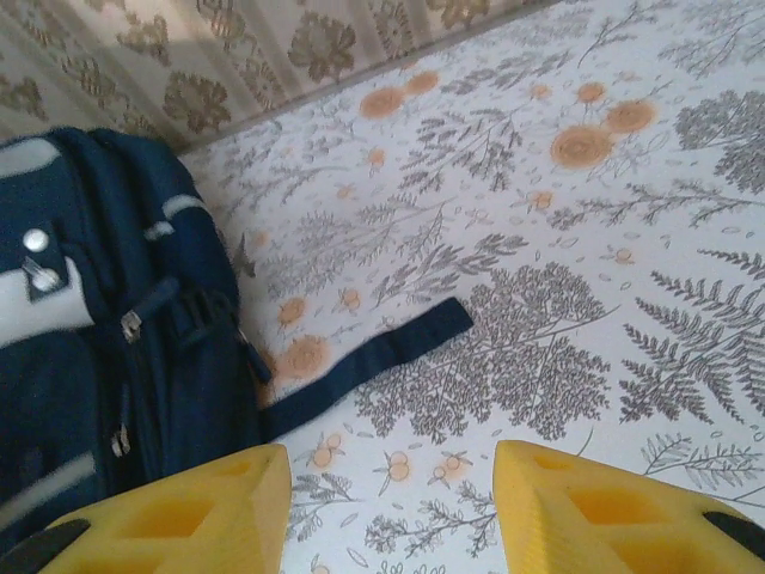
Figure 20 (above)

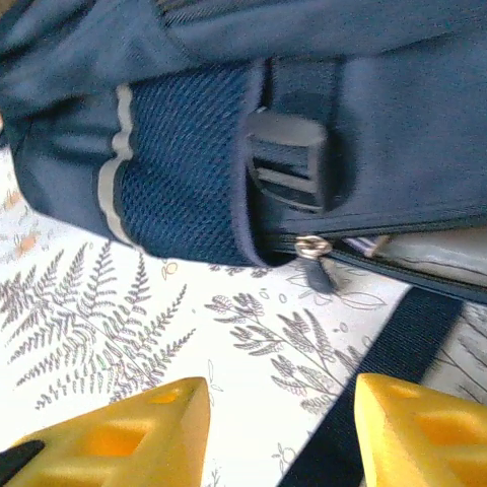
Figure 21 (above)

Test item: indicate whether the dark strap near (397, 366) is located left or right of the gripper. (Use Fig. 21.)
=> Right
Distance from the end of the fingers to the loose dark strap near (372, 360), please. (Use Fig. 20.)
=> 19.8 centimetres
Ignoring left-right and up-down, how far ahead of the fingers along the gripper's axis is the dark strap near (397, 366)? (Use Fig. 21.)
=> 5.5 centimetres
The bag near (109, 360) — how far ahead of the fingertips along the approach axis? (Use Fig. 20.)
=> 14.5 centimetres
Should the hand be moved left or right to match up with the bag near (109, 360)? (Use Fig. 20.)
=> Left
